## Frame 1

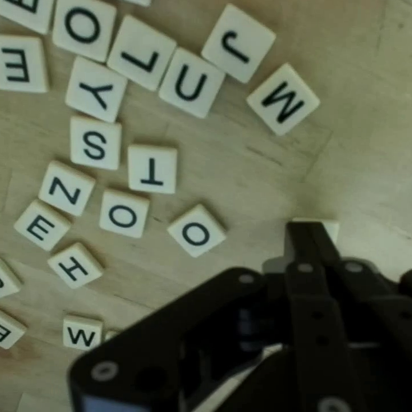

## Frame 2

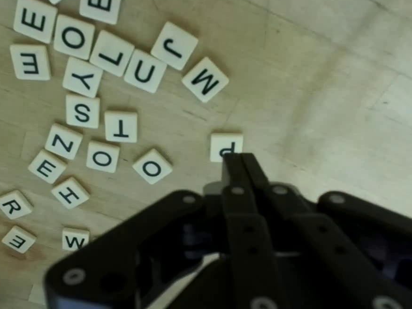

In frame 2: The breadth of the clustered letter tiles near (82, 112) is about 0.8 inches.
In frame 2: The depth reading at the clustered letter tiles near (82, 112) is 7.7 inches.
